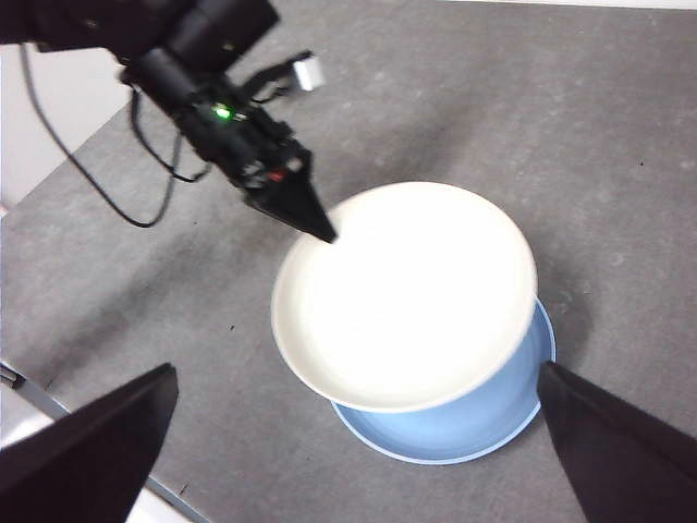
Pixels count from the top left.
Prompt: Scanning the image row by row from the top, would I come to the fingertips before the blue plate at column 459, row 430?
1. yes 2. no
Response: 1

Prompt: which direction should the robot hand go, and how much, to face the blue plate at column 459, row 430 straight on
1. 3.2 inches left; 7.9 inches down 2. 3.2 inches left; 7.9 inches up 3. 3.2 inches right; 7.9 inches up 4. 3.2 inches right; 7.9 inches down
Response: 4

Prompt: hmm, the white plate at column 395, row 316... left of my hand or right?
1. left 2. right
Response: 2

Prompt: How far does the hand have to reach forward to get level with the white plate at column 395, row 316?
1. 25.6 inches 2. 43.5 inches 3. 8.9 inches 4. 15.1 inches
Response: 3

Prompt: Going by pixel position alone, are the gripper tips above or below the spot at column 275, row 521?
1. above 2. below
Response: 1

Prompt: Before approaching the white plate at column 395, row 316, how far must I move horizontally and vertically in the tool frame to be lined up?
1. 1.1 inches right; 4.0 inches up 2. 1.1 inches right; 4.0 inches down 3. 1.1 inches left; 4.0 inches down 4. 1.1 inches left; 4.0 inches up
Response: 2

